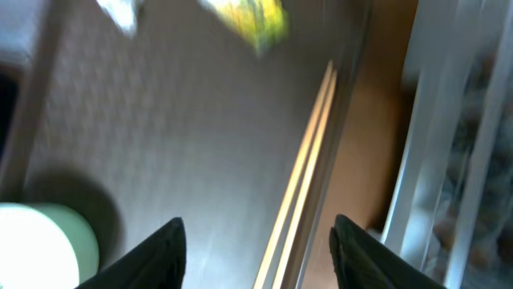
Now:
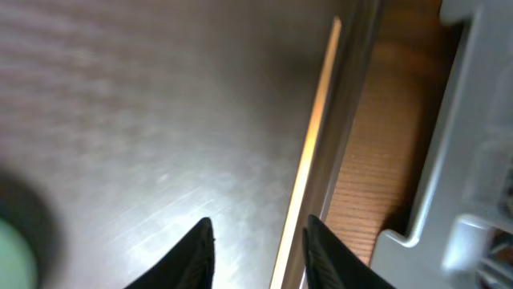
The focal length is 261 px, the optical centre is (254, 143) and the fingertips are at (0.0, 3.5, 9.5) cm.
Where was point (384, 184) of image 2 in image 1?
[366, 194]
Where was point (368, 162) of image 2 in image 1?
[353, 177]
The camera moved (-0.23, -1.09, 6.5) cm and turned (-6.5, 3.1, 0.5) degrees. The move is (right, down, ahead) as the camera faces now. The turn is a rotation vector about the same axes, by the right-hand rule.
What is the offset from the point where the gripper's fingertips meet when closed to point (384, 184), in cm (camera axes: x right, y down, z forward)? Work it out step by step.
Match in image 1: (366, 194)
Lens distortion: small
Without the rotation = (366, 194) rotated by (6.5, -3.1, -0.5) degrees = (348, 162)
Shift in x = 348 - 384 = -36 px
Pixels from centre = 348 - 254 = 94 px
Depth = (focal length * move right - pixels from centre * move ahead) / shift = (261 * (-0.23) - 94 * 6.5) / (-36) = (-60.03 - 611) / (-36) = -671.03 / (-36) = 18.6 cm
Right of the camera = (x - centre x) * depth / focal length = (384 - 254) * 18.6 / 261 = 9.3 cm
Down from the camera = (y - centre y) * depth / focal length = (184 - 143) * 18.6 / 261 = 2.9 cm
Offset = (right, down, depth) - fingertips = (9.3, 2.9, 18.6) - (0.0, 3.5, 9.5) = (9.3, -0.6, 9.1) cm
Would closing now pinch that exact spot? no
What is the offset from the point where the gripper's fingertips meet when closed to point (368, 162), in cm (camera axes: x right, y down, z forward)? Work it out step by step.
Match in image 1: (353, 177)
Lens distortion: small
Without the rotation = (353, 177) rotated by (6.5, -3.1, -0.5) degrees = (337, 146)
Shift in x = 337 - 368 = -31 px
Pixels from centre = 337 - 254 = 83 px
Depth = (focal length * move right - pixels from centre * move ahead) / shift = (261 * (-0.23) - 83 * 6.5) / (-31) = (-60.03 - 539.5) / (-31) = -599.53 / (-31) = 19.3 cm
Right of the camera = (x - centre x) * depth / focal length = (368 - 254) * 19.3 / 261 = 8.4 cm
Down from the camera = (y - centre y) * depth / focal length = (162 - 143) * 19.3 / 261 = 1.4 cm
Offset = (right, down, depth) - fingertips = (8.4, 1.4, 19.3) - (0.0, 3.5, 9.5) = (8.4, -2.1, 9.8) cm
Would closing now pinch that exact spot? no
